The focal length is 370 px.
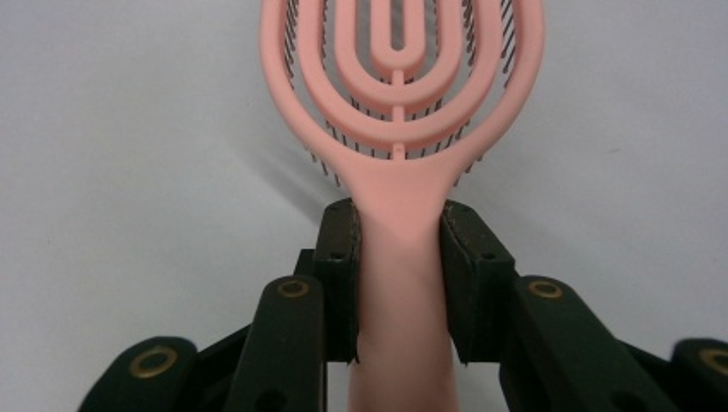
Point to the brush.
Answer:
(404, 84)

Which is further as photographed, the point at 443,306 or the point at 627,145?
the point at 627,145

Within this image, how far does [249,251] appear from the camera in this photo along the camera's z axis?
12.9 centimetres

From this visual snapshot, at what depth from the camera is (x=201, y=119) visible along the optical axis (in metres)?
0.143

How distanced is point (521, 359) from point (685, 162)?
0.132 metres

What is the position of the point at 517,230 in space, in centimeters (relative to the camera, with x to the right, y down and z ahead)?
(5.5, 0.9, 13.4)

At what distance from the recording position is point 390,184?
0.090m

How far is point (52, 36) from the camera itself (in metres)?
0.151

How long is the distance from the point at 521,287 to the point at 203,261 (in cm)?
10.3

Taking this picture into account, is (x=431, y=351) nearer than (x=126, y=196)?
Yes

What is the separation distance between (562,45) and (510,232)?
0.286 feet

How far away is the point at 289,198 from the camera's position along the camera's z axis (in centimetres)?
13.5

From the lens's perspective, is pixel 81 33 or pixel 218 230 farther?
pixel 81 33

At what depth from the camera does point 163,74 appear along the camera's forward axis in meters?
0.148

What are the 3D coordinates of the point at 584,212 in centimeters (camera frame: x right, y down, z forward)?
(8.1, 0.2, 13.6)

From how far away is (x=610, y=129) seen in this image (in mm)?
146

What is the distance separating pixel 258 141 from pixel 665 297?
15.5 centimetres

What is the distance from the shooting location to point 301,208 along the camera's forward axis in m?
0.134
